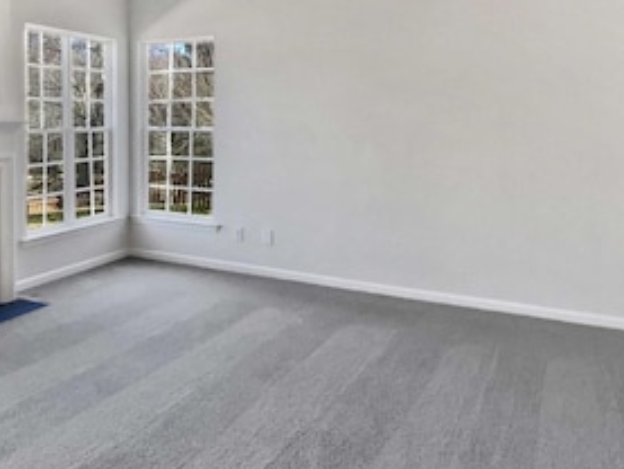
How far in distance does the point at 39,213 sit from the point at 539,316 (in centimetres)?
410

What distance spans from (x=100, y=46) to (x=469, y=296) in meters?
4.06

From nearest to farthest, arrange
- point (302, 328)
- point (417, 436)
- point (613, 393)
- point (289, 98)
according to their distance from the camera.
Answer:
point (417, 436)
point (613, 393)
point (302, 328)
point (289, 98)

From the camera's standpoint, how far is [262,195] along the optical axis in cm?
596

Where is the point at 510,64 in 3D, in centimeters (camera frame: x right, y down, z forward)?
(141, -130, 510)

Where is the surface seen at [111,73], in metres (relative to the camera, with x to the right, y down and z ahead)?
(-2.04, -1.64, 6.09)

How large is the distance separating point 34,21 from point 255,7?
2002 millimetres

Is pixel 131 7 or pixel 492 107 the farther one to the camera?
pixel 131 7

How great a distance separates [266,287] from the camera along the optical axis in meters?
5.66

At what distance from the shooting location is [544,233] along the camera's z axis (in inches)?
205

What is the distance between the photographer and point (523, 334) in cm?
485

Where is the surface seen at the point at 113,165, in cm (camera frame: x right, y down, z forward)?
(-204, -71, 622)

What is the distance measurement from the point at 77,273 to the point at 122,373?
237 cm

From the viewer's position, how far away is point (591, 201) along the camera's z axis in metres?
5.07

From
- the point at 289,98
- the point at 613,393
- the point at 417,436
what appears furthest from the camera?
the point at 289,98

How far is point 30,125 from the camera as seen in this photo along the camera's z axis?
16.8 feet

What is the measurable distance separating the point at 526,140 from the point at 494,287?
1142 mm

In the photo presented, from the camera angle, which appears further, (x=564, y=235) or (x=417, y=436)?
(x=564, y=235)

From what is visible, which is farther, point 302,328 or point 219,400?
point 302,328

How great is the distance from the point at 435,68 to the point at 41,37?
3322mm

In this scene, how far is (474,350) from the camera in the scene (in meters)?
4.46

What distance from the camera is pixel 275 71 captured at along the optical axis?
5.74 meters

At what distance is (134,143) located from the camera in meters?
6.34
